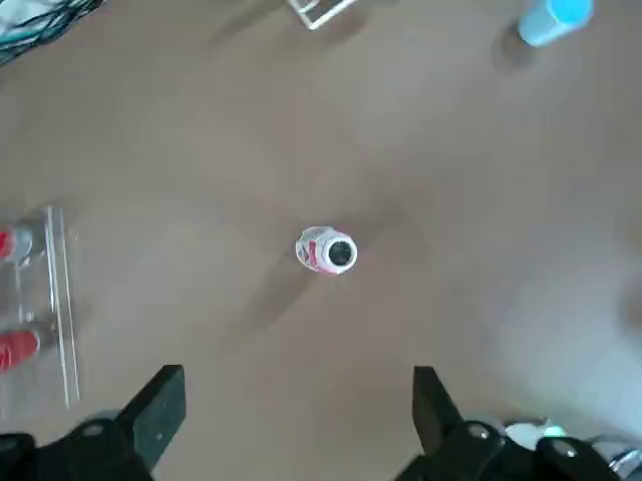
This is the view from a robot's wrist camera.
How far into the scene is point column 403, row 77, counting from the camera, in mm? 646
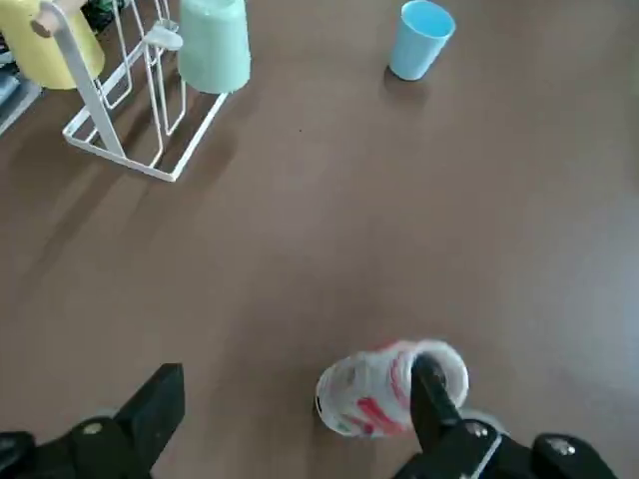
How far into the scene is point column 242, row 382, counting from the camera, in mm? 365
